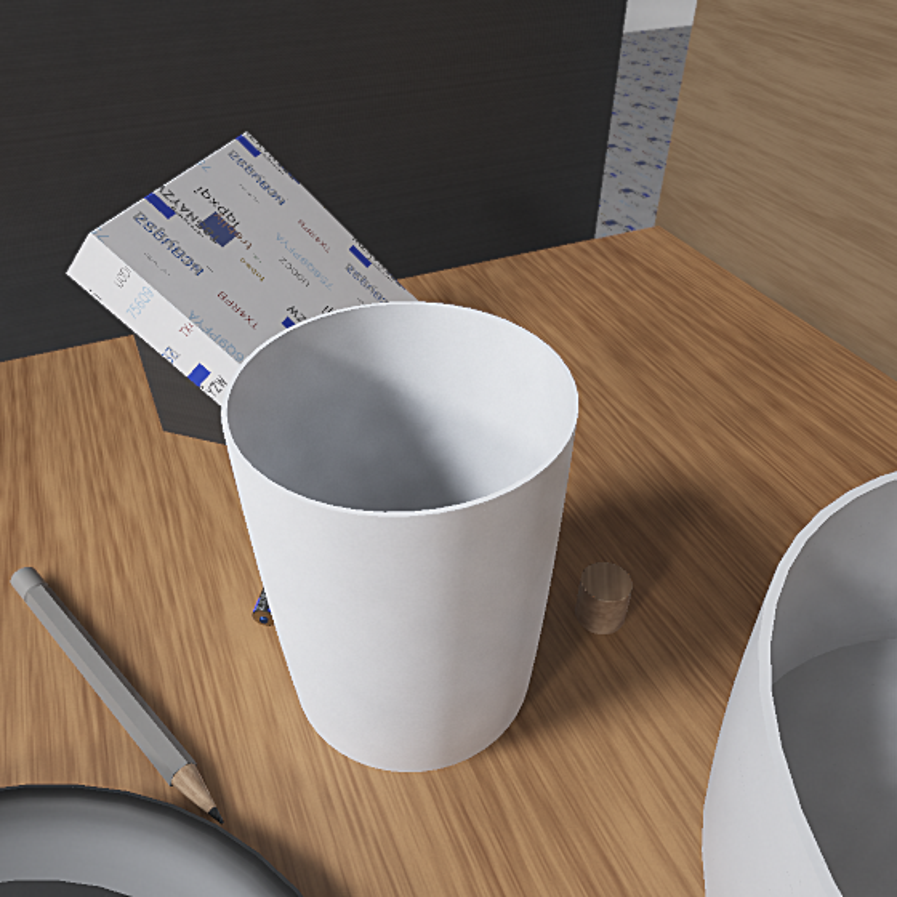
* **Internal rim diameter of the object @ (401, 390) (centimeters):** 9.6
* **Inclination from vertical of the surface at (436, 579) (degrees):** 1
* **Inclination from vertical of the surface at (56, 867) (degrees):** 72
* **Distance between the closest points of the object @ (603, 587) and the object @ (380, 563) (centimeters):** 2.2
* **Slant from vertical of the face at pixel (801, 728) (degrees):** 90
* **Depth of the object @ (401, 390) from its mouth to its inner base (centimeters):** 12.6
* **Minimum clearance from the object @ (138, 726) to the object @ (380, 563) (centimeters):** 3.9
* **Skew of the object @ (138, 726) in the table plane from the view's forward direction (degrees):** 47
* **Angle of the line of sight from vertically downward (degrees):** 49
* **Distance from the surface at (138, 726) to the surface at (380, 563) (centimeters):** 13.9
